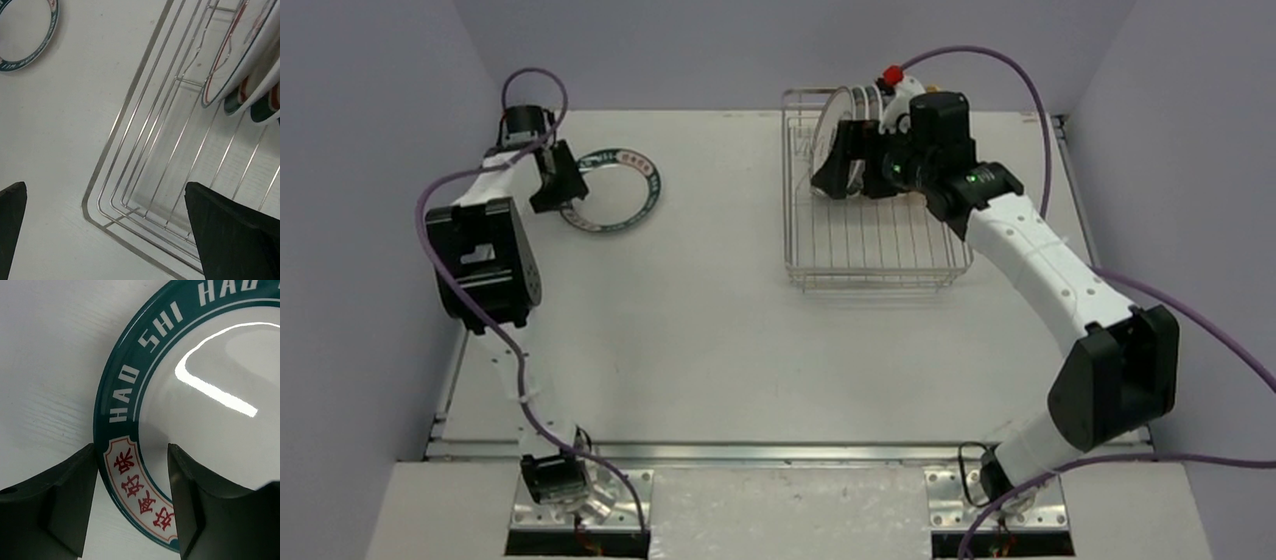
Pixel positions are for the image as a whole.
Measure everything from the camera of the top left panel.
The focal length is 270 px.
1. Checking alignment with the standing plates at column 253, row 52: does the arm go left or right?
right
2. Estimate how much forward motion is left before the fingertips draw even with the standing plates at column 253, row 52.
around 0.109 m
